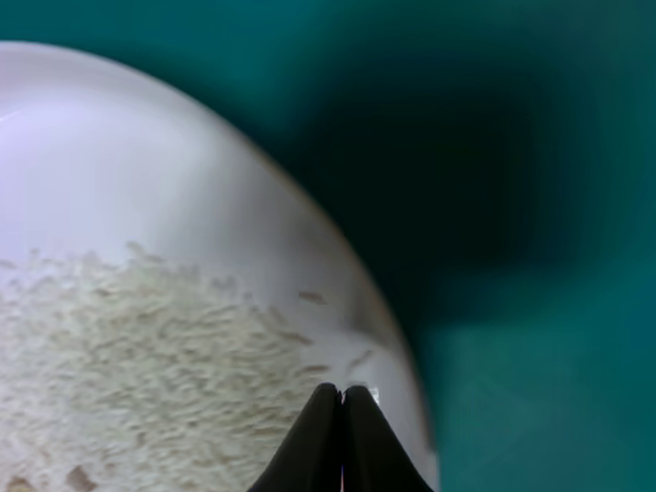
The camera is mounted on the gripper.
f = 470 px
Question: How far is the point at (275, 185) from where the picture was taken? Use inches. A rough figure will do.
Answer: About 4 in

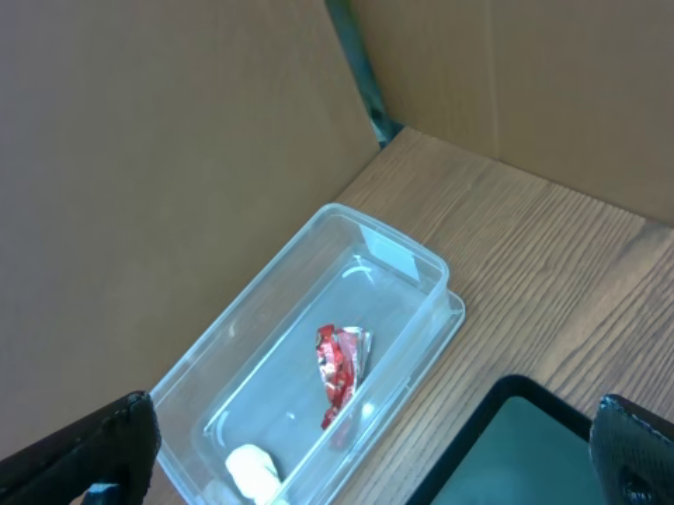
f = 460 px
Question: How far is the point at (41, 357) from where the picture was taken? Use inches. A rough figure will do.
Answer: About 20 in

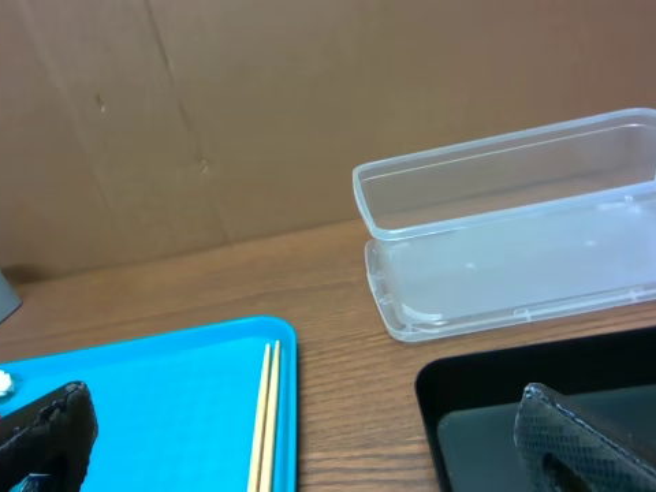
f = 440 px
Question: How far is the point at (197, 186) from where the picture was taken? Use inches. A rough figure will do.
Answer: About 24 in

